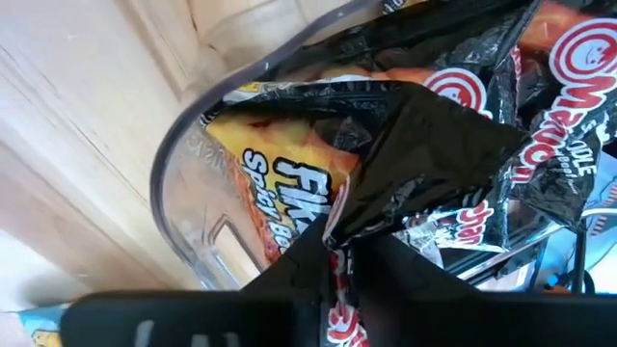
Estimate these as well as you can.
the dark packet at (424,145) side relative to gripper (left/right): Right.
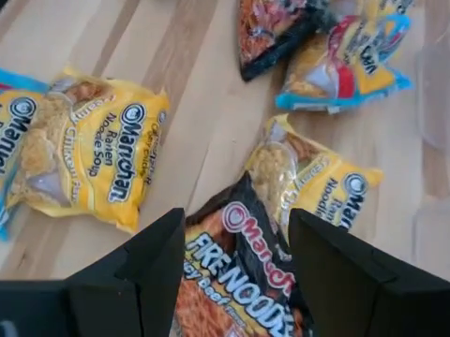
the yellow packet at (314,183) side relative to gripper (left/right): Right.
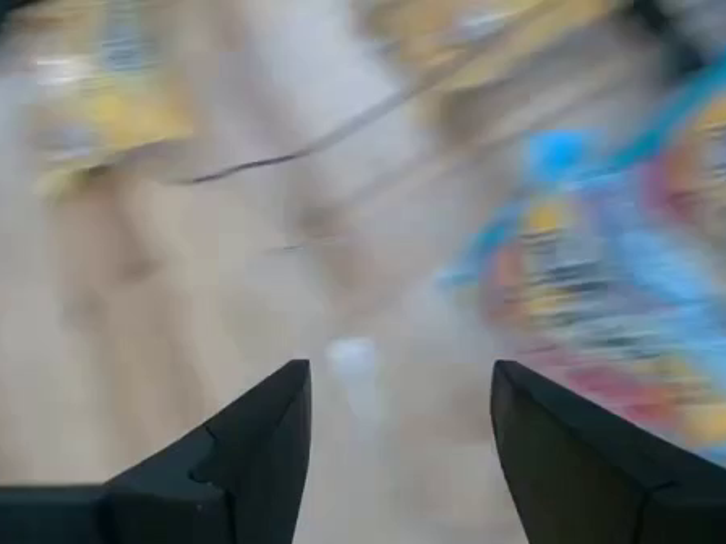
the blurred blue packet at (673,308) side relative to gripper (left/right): Right.
